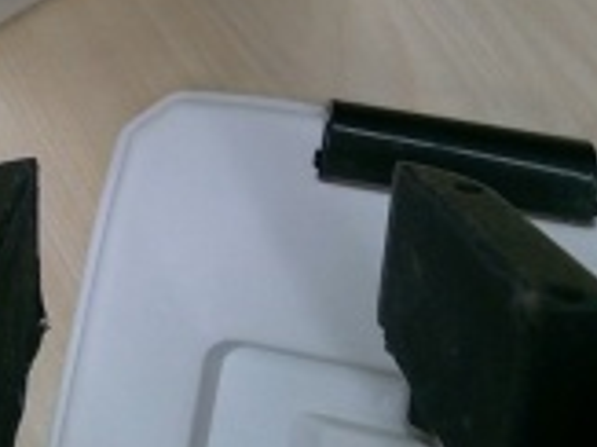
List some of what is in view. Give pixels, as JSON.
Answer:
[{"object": "black latch", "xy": [463, 163]}]

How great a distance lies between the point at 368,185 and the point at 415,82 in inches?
1.88

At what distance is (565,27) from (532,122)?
3.0 cm

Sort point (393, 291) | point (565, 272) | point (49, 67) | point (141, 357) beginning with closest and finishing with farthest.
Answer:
1. point (565, 272)
2. point (393, 291)
3. point (141, 357)
4. point (49, 67)

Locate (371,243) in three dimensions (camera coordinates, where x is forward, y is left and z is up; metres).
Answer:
(0.211, -0.017, -0.005)

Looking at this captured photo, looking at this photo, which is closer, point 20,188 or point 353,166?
point 20,188

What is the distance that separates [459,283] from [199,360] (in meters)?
0.128

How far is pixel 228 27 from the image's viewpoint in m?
0.240

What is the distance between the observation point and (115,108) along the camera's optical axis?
0.235 metres

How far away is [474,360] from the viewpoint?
0.277ft

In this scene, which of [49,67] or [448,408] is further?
[49,67]

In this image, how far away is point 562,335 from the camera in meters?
0.075

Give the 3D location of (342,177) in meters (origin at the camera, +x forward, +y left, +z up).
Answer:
(0.211, -0.010, 0.012)

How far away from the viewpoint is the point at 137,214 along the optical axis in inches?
8.14

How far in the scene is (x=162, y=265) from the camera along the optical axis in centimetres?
20.6

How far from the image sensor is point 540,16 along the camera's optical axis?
0.813 feet

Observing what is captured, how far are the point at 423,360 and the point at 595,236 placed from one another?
0.435 feet

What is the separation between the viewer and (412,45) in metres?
0.244
